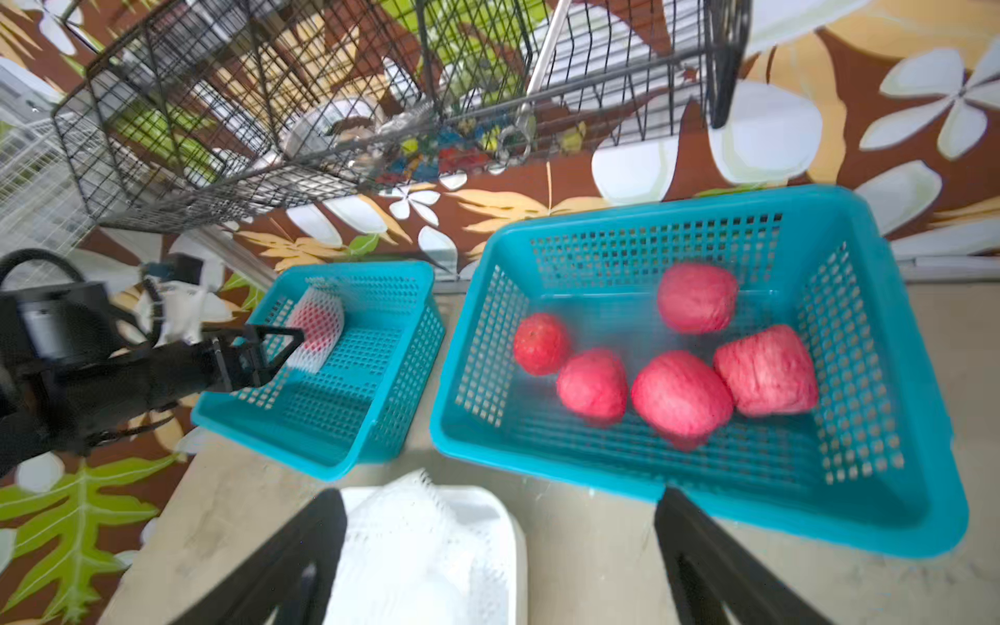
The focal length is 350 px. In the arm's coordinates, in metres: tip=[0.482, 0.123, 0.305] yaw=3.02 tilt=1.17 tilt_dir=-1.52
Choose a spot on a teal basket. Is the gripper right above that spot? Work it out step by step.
Teal basket: pixel (845, 474)
Where the gripper would land: (626, 579)
Error right in the image ~ 0.171 m
Error up in the image ~ 0.053 m
Image right, in the arm's axes = (cos(yaw), sin(yaw)) = (cos(3.02), sin(3.02)) = (-0.993, 0.121)
Image up, in the arm's axes = (-sin(yaw), cos(yaw)) = (-0.121, -0.993)
Move = error right * image right + error up * image up = 0.171 * (-0.993, 0.121) + 0.053 * (-0.121, -0.993) = (-0.176, -0.032) m
Target = tip + move = (0.482, 0.123) + (-0.176, -0.032) = (0.306, 0.091) m
Distance to move = sqrt((-0.176)**2 + (-0.032)**2) = 0.179 m
Lined up (within 0.02 m)? 0.179 >= 0.02, so no
